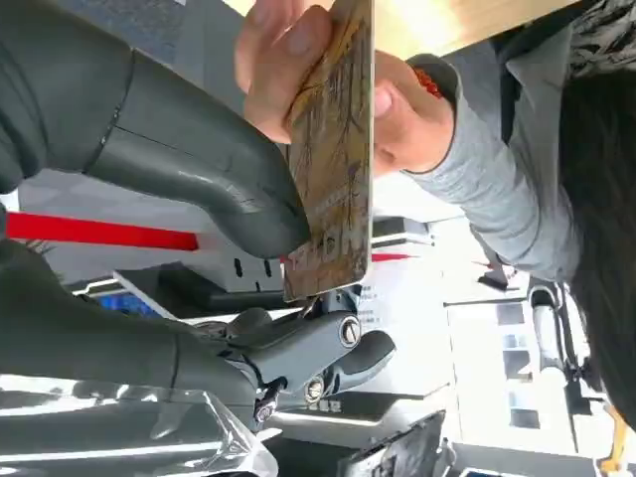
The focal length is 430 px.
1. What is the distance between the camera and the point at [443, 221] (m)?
5.06
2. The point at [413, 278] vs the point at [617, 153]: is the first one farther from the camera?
yep
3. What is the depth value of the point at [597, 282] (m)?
0.56
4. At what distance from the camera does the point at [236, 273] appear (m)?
1.03
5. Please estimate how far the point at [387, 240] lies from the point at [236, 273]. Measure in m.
4.11
